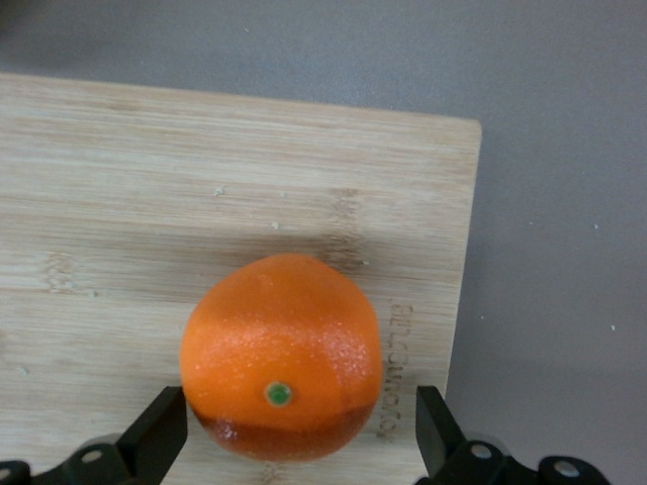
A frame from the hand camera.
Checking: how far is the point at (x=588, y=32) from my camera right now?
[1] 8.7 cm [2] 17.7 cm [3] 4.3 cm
2
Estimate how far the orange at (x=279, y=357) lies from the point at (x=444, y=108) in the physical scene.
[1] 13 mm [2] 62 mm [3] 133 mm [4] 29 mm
3
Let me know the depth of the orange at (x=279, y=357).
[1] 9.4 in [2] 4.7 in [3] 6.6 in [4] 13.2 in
2
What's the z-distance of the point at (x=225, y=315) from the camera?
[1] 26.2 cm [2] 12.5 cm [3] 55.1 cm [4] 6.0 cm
2
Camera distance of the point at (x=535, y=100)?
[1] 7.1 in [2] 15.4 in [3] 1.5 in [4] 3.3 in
1
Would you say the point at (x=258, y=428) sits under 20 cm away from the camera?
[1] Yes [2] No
1
